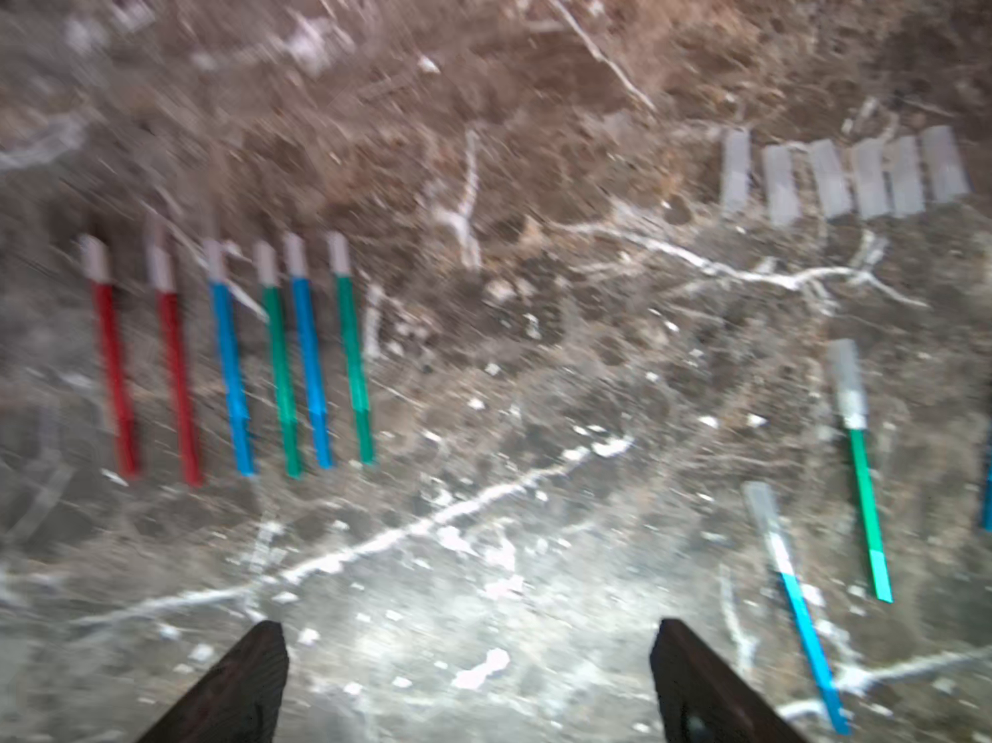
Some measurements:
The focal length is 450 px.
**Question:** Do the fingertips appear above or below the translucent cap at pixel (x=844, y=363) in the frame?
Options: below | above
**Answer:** below

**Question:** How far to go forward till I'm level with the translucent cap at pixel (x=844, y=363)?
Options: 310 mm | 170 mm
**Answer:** 170 mm

